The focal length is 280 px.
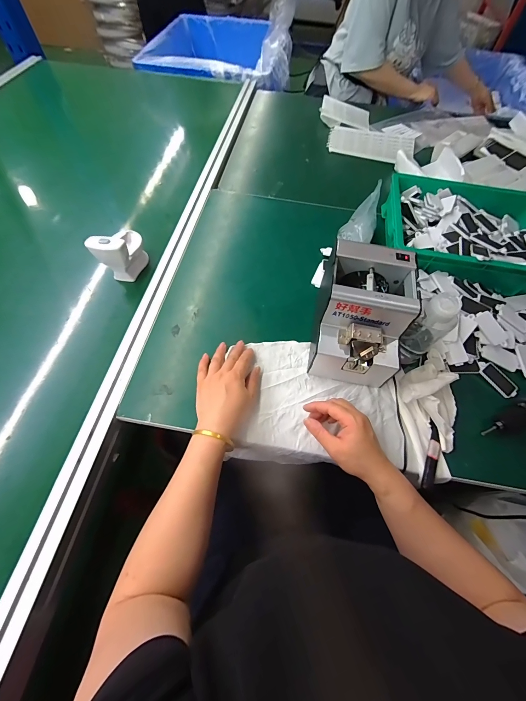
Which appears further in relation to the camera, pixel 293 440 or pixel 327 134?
pixel 327 134

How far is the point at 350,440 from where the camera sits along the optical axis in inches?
14.97

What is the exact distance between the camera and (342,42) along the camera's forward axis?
954mm

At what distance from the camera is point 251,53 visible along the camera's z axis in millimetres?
1327

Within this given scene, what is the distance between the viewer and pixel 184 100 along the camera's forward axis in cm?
168.3

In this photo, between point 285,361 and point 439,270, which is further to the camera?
point 439,270

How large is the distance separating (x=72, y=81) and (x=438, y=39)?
5.262ft

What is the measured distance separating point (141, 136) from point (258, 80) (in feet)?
3.70

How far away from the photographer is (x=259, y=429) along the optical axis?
0.43 metres

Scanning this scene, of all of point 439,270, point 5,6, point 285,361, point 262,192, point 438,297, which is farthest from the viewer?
point 5,6

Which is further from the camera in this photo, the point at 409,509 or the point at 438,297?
the point at 438,297

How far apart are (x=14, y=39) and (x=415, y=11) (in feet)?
5.23

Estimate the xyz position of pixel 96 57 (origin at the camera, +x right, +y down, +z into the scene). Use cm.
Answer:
(-108.9, -192.1, 184.5)

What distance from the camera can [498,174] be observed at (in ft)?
2.35

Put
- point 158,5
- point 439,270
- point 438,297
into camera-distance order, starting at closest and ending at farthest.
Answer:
point 438,297 < point 439,270 < point 158,5

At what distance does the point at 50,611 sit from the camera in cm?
35.8

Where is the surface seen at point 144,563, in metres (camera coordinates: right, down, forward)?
(-0.129, 0.234, 0.308)

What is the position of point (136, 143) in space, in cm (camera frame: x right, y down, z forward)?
(-80.0, -131.4, 178.5)

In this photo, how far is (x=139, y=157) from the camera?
73.44 inches

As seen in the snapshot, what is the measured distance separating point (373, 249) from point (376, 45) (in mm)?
943

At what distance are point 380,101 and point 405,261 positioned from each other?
1.03 meters

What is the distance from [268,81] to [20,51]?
3.788 feet

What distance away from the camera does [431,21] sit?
0.93m
